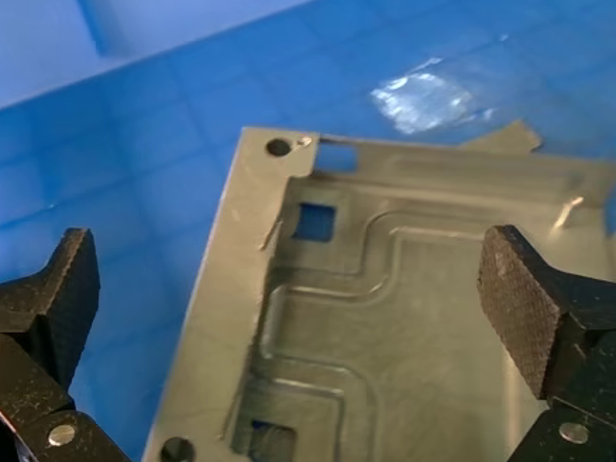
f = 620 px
Query: Give an estimate of the distance between the spot at pixel (285, 40) and the spot at pixel (426, 392). I need it in mm. Just the number.
Result: 177
Query: In the actual world, the spot at pixel (128, 428) is how far from the spot at pixel (217, 135)? I need it in mm. Just the number.
Result: 123
Query: Depth reading at the spot at pixel (426, 392)? I need it in mm. Just the number.
Result: 185
